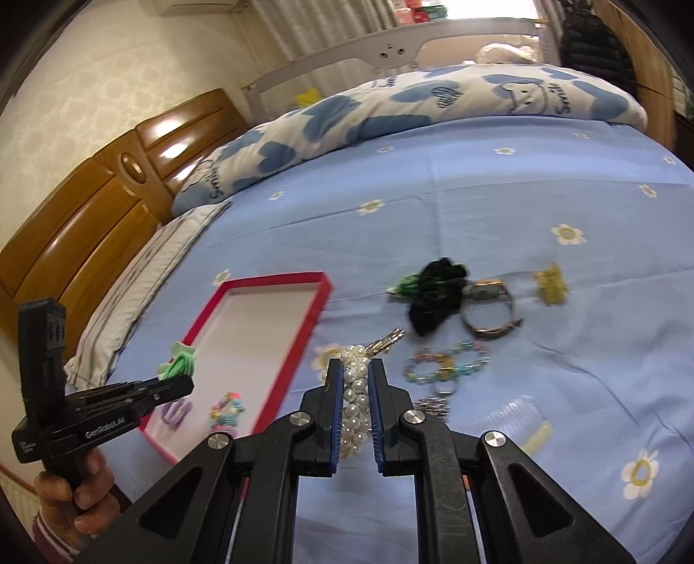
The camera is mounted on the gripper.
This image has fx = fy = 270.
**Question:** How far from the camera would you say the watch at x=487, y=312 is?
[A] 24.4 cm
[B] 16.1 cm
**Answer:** A

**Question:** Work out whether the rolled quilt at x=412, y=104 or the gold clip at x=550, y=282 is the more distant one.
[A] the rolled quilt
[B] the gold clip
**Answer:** A

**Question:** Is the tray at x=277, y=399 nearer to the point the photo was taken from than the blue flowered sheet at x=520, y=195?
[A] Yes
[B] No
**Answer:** A

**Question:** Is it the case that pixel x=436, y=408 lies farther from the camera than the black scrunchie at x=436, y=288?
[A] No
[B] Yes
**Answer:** A

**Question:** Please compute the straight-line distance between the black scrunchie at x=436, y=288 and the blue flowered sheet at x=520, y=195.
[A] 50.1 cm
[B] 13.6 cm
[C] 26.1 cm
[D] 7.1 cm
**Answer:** C

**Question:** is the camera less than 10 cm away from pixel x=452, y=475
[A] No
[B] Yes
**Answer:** B

